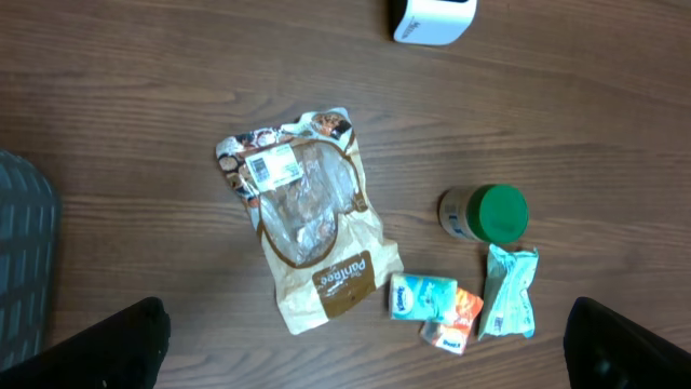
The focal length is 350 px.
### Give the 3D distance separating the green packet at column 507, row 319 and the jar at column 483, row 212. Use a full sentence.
In the real scene, the green packet at column 507, row 319 and the jar at column 483, row 212 are separated by 174 mm, point to point.

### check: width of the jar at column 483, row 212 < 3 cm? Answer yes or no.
no

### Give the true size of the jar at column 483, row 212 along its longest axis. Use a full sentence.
The length of the jar at column 483, row 212 is about 101 mm.

